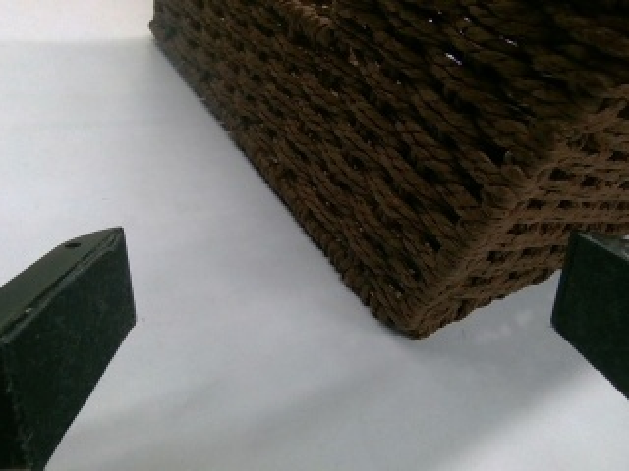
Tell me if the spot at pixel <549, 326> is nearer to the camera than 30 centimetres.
Yes.
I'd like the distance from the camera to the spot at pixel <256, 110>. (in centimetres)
22.2
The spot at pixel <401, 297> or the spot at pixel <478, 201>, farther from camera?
spot at pixel <401, 297>
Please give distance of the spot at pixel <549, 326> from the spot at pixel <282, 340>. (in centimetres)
12.9
